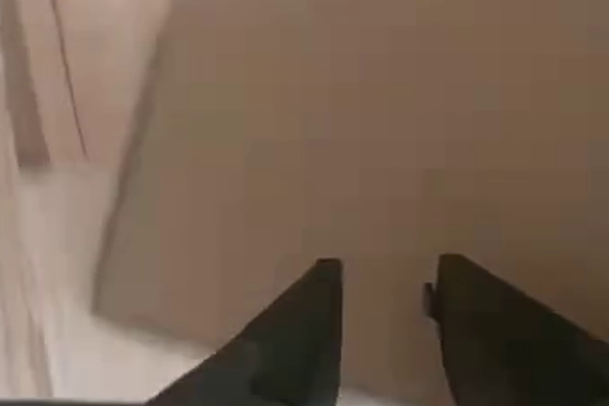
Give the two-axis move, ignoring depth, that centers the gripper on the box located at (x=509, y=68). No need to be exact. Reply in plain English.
Adjust 3 cm to the right and 4 cm up.
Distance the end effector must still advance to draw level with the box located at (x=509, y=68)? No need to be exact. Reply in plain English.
2 cm along the approach axis.
